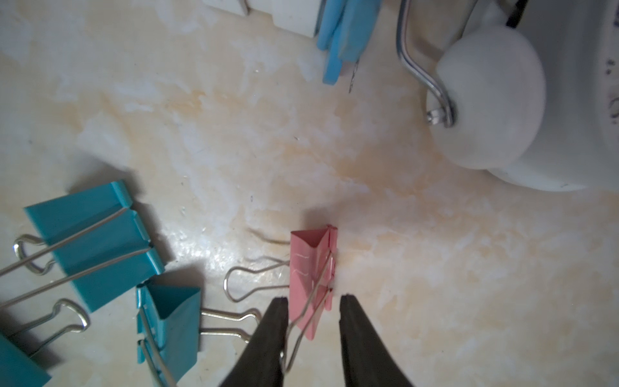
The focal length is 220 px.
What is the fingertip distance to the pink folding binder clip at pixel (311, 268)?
0.7 in
